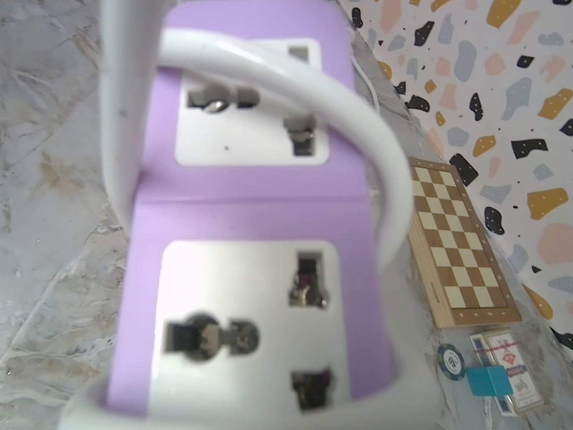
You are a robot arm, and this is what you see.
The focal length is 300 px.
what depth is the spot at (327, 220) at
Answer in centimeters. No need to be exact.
7 cm.
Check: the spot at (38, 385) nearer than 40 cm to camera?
Yep.
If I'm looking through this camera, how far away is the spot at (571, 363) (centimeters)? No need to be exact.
49 cm.
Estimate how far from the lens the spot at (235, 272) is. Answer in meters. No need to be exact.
0.06 m.
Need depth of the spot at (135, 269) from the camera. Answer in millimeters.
59 mm.
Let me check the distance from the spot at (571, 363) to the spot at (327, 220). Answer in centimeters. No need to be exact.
62 cm.
